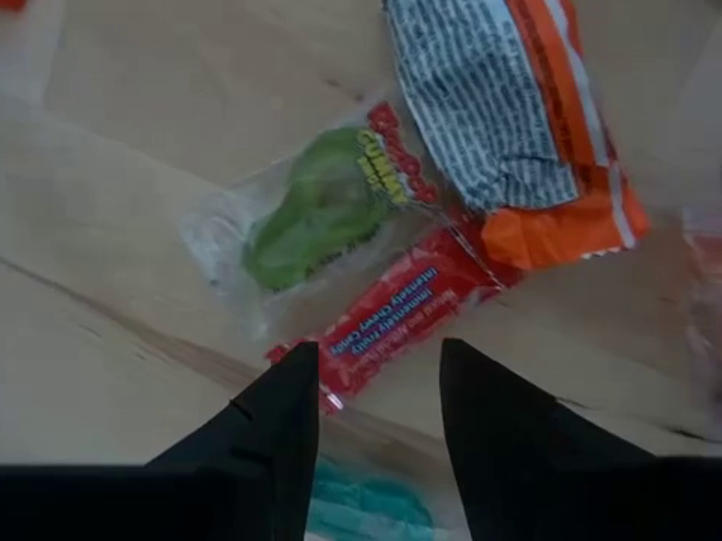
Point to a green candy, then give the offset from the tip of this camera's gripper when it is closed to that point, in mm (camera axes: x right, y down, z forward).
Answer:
(319,212), offset (-13, -34, 17)

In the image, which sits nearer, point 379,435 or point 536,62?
point 536,62

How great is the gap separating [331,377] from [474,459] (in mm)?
56

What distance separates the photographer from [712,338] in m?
0.121

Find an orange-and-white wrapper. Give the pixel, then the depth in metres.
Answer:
[515,120], 0.108 metres

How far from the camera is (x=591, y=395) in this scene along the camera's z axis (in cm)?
12.9

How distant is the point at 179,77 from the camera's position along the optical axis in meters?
0.125

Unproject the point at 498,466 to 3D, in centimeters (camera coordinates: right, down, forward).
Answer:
(2.0, 2.9, 7.4)

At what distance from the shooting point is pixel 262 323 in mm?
134

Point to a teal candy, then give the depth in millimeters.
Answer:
(357, 504), 130 millimeters

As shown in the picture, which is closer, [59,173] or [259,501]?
[259,501]

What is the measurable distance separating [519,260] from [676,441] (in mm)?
65

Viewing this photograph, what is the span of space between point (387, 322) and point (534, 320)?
0.121 ft

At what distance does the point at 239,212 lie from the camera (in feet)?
0.426

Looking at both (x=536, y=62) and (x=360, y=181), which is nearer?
(x=536, y=62)

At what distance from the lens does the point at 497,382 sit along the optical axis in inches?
3.22

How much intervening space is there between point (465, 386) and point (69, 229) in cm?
11.9

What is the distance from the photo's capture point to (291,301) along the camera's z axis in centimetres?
13.2

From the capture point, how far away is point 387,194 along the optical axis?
123 mm

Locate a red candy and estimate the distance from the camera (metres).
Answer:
(402,307), 0.125 metres

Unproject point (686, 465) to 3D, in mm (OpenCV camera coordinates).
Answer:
(26, 16, 41)
